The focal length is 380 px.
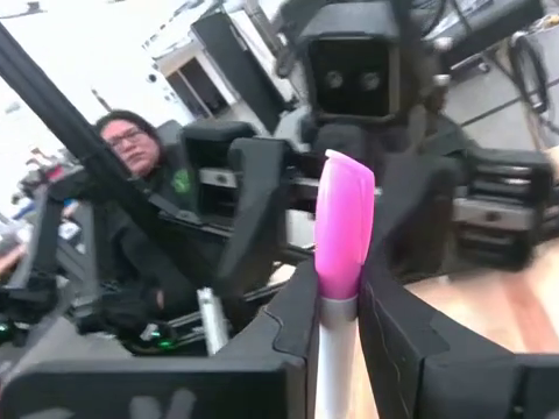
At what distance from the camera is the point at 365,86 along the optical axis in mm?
179

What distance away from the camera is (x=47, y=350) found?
3.120 m

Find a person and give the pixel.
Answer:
(126, 134)

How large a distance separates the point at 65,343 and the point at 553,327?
3690 millimetres

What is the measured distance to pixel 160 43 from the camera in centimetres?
383.1

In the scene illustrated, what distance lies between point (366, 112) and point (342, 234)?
0.378 feet

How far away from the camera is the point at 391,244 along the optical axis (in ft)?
0.502

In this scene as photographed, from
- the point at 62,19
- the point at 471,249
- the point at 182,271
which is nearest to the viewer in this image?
the point at 471,249

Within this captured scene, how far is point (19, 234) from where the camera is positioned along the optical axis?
9.601ft

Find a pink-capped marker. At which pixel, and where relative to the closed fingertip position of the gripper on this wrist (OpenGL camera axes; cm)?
[345,221], offset (-0.1, 1.6, 1.9)

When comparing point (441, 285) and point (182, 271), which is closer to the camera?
point (441, 285)

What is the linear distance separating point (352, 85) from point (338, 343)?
0.418 feet

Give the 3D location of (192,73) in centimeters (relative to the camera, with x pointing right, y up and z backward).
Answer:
(-90.1, 141.9, -400.8)

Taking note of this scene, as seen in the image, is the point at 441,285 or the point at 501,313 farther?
the point at 441,285

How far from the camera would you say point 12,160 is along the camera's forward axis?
4581mm

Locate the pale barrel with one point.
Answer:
(333, 339)

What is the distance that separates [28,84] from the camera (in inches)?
17.05

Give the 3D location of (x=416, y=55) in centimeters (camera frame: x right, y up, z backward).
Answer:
(6.3, 7.1, -17.0)

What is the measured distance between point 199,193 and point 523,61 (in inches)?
51.41

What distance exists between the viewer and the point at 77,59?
3.354 metres
